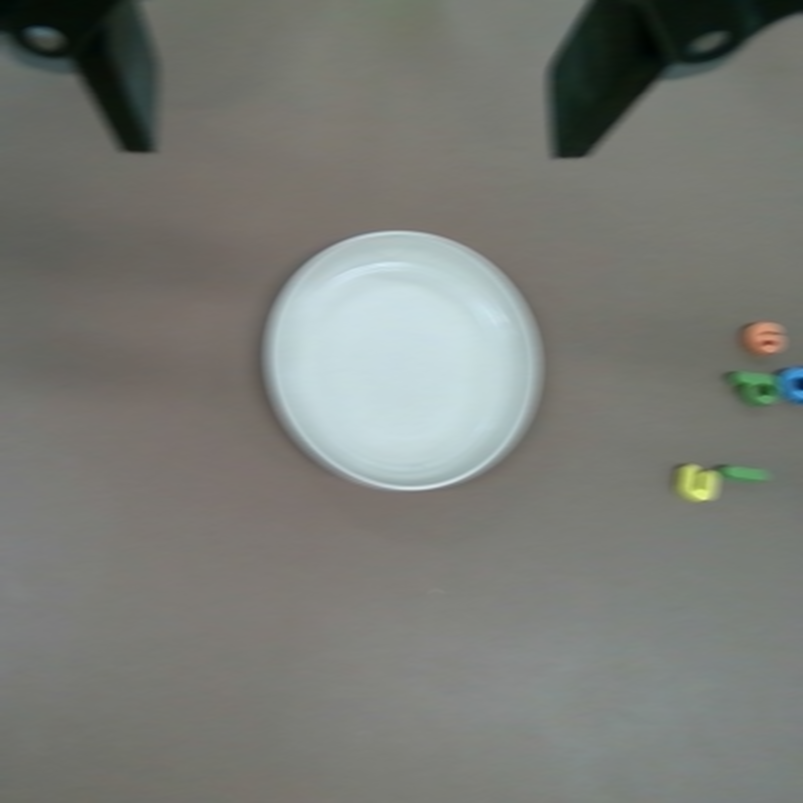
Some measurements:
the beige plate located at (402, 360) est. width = 20.2 centimetres
